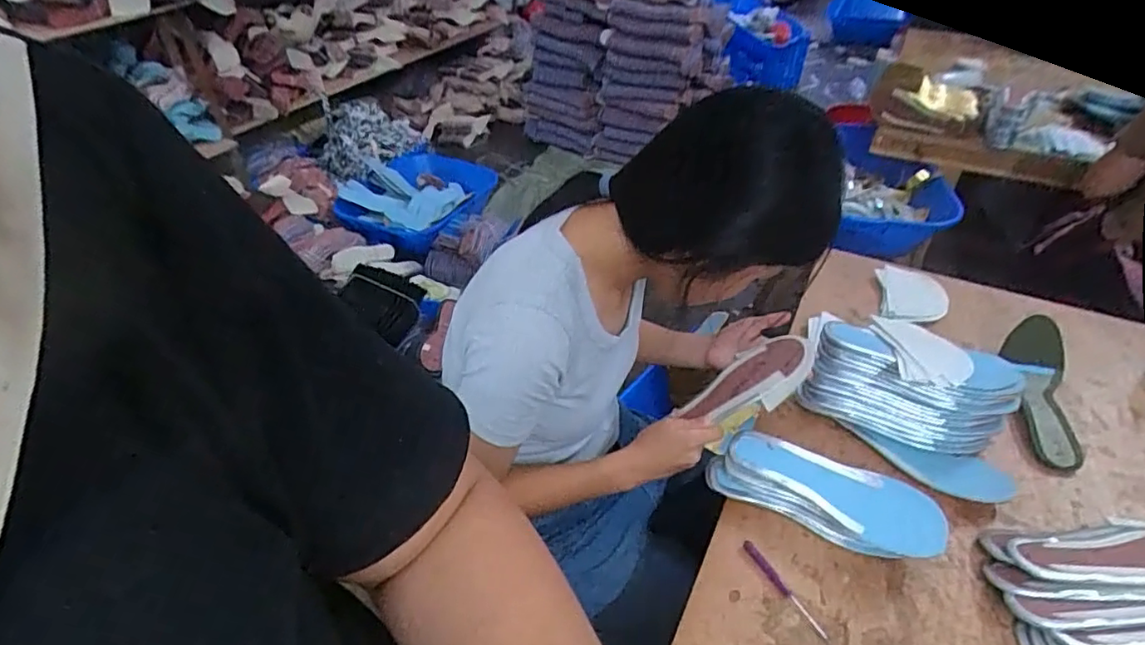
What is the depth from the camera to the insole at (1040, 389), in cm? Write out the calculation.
Opposite edges: (1021, 320), (1072, 472)
True size across the view ≈ 23.3 cm
Size in the image = √((1072 - 1021)² + (472 - 320)²) = 160 px
Focal length ≈ 590 px
Depth = focal length · true size / size in the image = 590 · 23.3 / 160 = 85.9 cm
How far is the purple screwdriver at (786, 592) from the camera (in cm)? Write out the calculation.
Opposite edges: (744, 541), (829, 644)
True size across the view ≈ 15.4 cm
Size in the image = √((829 - 744)² + (644 - 541)²) = 134 px
Depth = focal length · true size / size in the image = 590 · 15.4 / 134 = 67.8 cm
